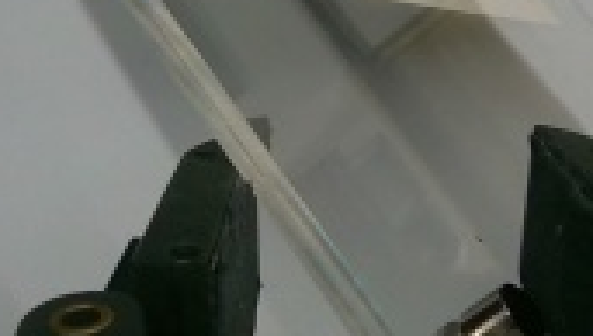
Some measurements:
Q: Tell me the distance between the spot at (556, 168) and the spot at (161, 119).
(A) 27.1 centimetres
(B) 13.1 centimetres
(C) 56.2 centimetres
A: (B) 13.1 centimetres
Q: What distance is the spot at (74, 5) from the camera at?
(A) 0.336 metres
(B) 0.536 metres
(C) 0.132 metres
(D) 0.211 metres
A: (D) 0.211 metres
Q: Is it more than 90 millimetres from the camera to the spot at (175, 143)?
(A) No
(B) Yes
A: (B) Yes
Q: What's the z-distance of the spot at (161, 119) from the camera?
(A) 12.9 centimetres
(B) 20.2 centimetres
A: (B) 20.2 centimetres
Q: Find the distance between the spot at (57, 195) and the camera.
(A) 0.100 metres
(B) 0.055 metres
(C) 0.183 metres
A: (C) 0.183 metres
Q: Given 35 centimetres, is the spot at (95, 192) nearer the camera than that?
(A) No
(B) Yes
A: (B) Yes
